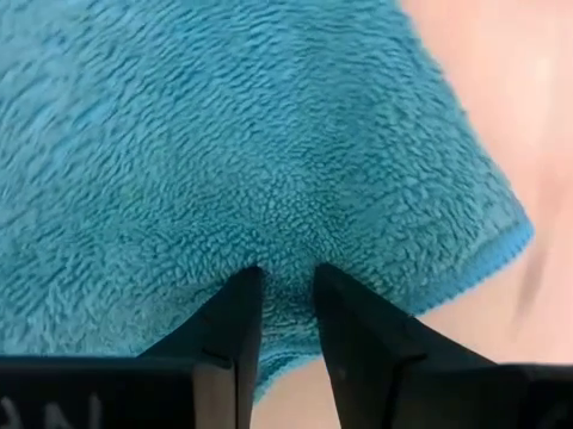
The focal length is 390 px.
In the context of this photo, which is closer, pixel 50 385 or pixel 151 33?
pixel 50 385

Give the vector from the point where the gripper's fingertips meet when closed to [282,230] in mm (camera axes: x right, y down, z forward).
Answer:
(-2, -16, -1)

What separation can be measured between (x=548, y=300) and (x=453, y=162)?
0.06 m

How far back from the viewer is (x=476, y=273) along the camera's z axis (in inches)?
4.70

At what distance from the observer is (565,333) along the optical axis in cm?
12.9

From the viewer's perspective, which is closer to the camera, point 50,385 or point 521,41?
point 50,385

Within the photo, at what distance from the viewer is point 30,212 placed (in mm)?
97

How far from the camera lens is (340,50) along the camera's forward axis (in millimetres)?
107

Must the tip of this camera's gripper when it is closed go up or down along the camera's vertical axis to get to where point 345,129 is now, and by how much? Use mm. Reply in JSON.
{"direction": "up", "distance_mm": 44}

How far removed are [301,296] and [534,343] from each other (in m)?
0.08

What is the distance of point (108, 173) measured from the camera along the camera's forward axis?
0.10 meters

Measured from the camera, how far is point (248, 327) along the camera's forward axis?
0.229 ft

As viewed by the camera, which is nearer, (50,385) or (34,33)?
(50,385)

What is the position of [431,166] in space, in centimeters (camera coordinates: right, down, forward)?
(4.1, -1.4, 11.3)

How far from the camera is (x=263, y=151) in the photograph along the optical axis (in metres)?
0.11

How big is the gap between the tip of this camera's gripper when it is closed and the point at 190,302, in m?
0.03

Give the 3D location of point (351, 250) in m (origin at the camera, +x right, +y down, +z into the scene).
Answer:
(0.018, 0.010, 0.112)

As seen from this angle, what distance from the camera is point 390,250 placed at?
11.3 cm

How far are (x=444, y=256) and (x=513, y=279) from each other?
27 millimetres

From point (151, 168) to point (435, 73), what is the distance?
0.274 feet

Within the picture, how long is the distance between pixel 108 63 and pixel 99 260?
0.05m

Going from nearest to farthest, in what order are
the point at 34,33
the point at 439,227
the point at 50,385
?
the point at 50,385, the point at 34,33, the point at 439,227

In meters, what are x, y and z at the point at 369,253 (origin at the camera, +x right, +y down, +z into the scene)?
(0.023, 0.011, 0.113)

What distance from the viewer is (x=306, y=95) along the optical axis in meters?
0.11

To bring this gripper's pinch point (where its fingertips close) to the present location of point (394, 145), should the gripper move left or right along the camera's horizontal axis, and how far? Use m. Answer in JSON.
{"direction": "right", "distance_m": 0.029}

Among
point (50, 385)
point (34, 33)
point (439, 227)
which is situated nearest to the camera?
point (50, 385)

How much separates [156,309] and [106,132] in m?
0.05
